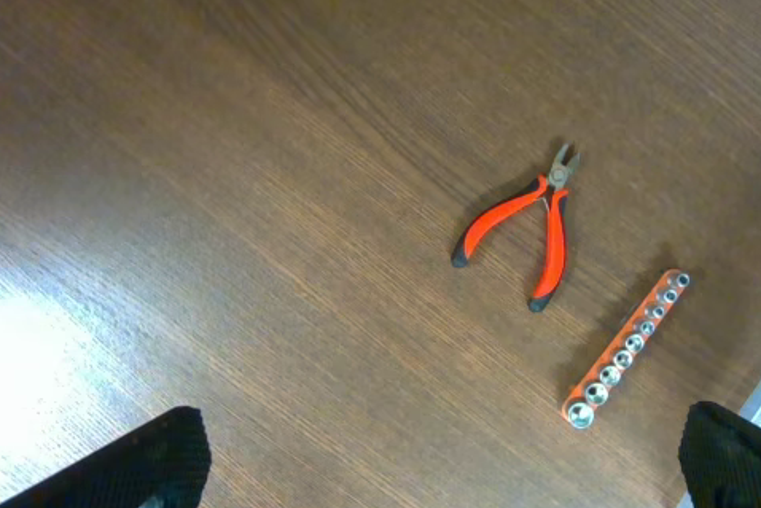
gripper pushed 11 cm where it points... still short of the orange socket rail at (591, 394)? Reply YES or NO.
YES.
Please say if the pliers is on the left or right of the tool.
right
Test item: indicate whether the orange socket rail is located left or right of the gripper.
right
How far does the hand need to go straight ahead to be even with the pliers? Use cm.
25.4
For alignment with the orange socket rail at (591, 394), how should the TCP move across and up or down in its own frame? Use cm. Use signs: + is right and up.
[9.0, -15.4]
